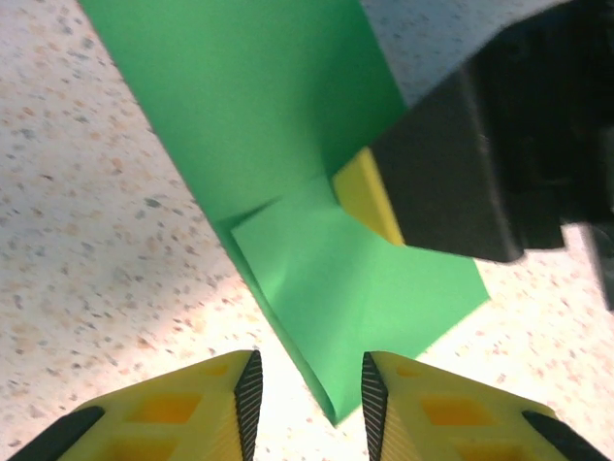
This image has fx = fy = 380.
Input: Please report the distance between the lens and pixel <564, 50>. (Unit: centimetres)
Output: 8.8 cm.
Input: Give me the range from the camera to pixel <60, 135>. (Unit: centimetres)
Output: 12.7 cm.
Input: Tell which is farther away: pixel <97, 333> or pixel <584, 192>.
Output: Pixel <97, 333>.
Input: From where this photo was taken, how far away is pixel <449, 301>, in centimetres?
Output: 17.9 cm.
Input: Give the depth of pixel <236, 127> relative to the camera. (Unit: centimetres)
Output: 14.5 cm.
